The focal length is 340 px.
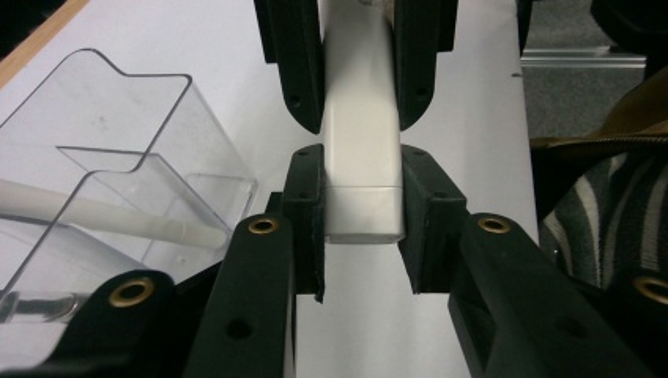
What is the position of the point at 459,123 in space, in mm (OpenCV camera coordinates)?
(83, -42, 222)

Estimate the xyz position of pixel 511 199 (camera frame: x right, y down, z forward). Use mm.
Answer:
(99, 6, 187)

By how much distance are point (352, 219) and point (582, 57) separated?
1.267 meters

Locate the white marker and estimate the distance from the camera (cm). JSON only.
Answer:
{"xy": [363, 158], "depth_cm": 7.8}

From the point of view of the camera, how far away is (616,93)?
942mm

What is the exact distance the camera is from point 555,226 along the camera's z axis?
19.3 centimetres

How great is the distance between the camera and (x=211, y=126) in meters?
0.172

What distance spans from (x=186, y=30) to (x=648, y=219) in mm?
406

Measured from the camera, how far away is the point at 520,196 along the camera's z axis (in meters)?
0.188

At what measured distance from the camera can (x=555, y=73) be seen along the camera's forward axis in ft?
3.345

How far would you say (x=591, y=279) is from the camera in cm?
17.4

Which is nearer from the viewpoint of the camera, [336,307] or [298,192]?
[298,192]

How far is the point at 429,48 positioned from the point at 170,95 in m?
0.137

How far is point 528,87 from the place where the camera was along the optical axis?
101.3cm

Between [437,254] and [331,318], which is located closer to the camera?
[437,254]

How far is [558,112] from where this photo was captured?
947mm

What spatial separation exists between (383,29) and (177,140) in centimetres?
10.5

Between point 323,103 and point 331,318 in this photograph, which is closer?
point 323,103
